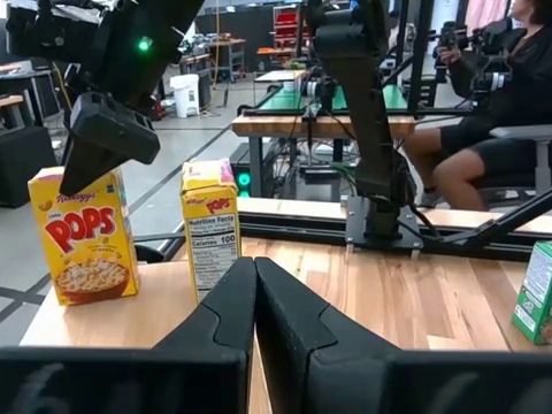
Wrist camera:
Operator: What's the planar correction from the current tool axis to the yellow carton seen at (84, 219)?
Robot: 13.1 cm left, then 6.2 cm down
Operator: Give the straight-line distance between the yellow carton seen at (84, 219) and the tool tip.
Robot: 25.0 cm
